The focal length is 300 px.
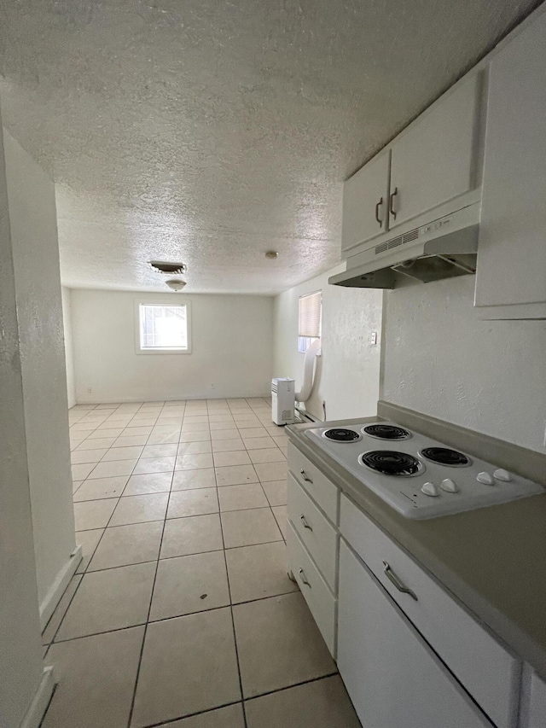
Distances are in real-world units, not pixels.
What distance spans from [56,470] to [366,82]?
2.14 metres

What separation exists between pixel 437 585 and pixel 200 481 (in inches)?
96.1

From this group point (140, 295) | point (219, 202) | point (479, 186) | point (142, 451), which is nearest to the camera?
point (479, 186)

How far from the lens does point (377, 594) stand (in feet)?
2.90

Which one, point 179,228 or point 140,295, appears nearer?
point 179,228

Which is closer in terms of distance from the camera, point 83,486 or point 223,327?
point 83,486

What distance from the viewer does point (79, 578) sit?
1.70 m

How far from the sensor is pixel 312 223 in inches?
87.0

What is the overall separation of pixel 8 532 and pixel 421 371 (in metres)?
1.72

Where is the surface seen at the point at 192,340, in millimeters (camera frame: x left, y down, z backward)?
(1599, -474, -6043)

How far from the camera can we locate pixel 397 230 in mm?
1221

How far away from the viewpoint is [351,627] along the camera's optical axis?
1.04 meters

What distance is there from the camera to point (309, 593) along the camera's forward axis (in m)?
1.41

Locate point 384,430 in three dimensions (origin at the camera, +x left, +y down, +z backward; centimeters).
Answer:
(-53, 32, -146)

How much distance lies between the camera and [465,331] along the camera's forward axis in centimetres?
126

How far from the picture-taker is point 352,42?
839 millimetres

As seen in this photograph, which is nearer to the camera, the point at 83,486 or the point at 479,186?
the point at 479,186

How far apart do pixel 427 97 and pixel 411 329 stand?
0.92 m

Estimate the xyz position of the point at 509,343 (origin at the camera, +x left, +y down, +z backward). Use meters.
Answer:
(-0.84, -0.07, -1.08)

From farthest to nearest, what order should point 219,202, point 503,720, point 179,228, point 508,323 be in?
1. point 179,228
2. point 219,202
3. point 508,323
4. point 503,720

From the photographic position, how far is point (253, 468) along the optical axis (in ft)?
10.1

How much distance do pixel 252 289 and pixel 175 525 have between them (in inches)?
159

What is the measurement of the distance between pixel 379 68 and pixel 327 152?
45 centimetres
